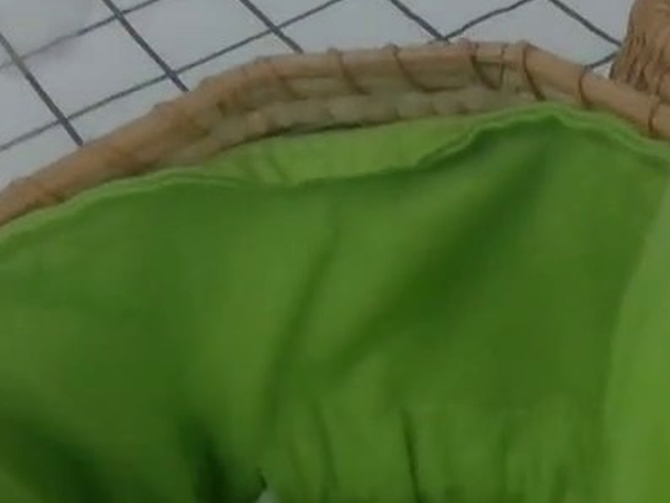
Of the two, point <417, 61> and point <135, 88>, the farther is point <135, 88>.
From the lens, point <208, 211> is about 29.5 centimetres away.
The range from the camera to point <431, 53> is 28.3 centimetres.
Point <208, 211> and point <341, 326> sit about 3.8 centimetres from each other.
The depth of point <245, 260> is 30.1 centimetres.
